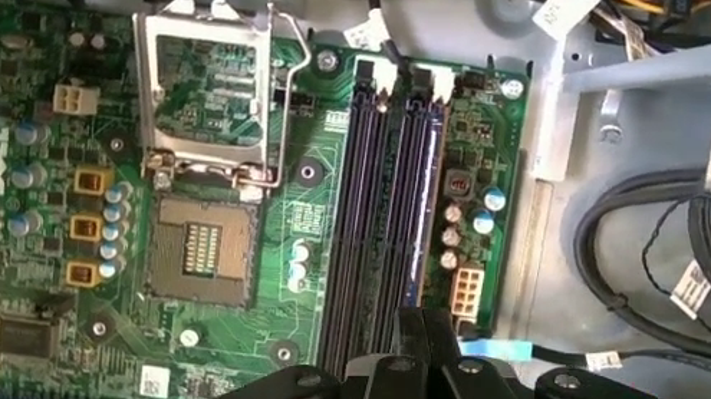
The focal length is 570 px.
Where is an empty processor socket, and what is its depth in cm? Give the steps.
Location: (203, 247)
Opposite edges: (150, 245), (253, 257)
Apparent span = √((253 - 150)² + (257 - 245)²) = 104 px
Actual span ≈ 4.1 cm
Depth = focal length × actual span / apparent span = 570 × 4.1 / 104 = 22.5 cm
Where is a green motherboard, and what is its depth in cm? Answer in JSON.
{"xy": [52, 299], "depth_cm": 22.5}
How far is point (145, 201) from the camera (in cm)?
22.2
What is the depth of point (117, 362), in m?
0.230
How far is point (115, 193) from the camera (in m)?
0.213
